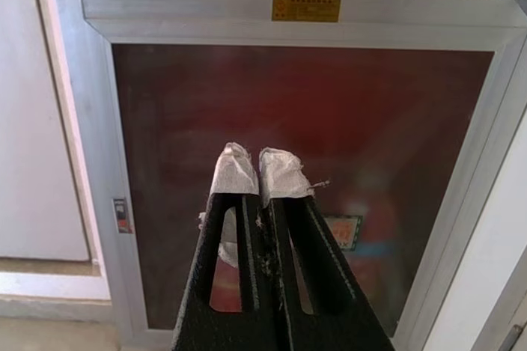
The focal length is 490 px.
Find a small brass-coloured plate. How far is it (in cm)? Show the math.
Pixel: (294, 9)
Edges: (273, 7), (339, 10)
Size in pixels = √((339 − 273)² + (10 − 7)²) = 66 px
Physical size ≈ 9.1 cm
Distance from the camera = focal length × physical size ÷ size in pixels = 490 × 9.1 ÷ 66 = 67.6 cm
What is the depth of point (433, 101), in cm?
73.3
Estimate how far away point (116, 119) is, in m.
0.790
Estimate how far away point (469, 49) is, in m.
0.677
